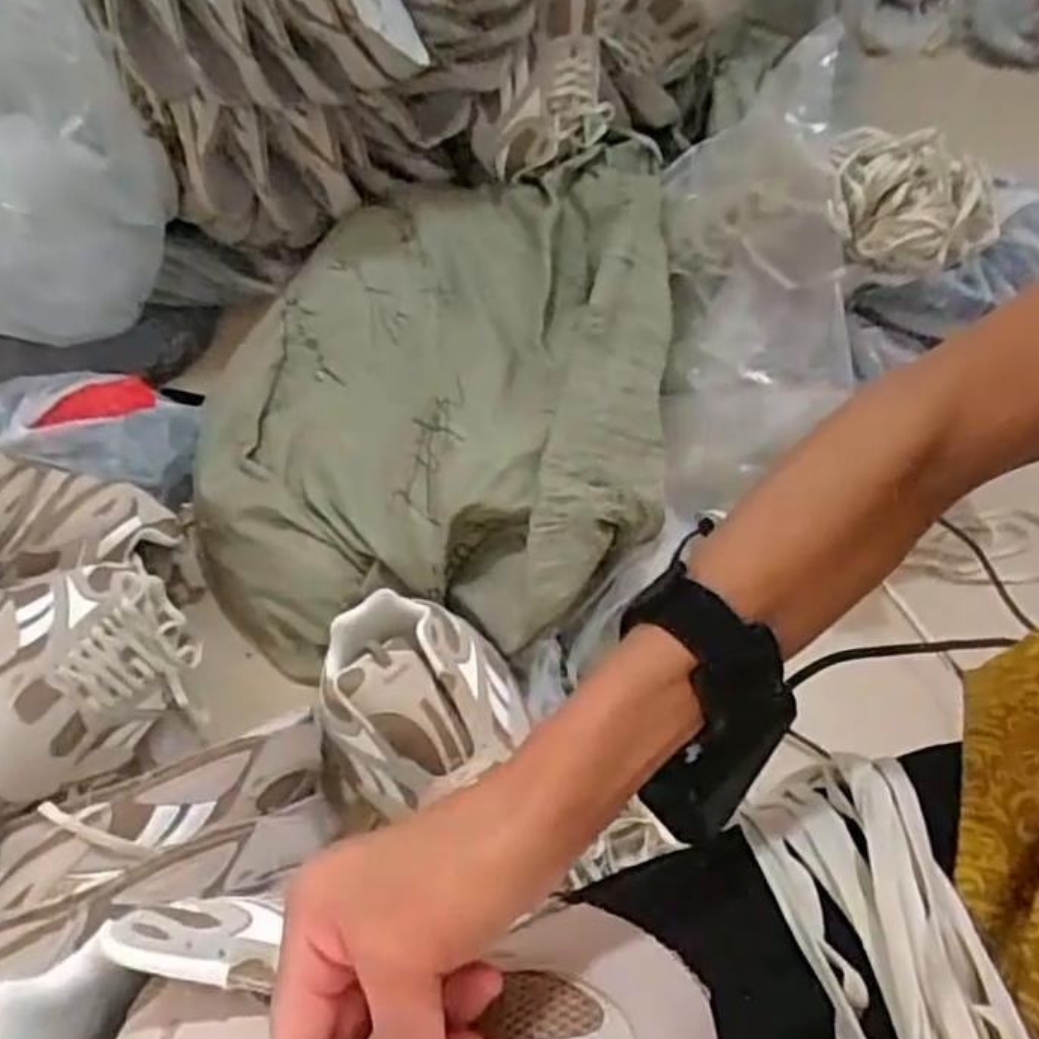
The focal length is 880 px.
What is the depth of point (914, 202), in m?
0.826
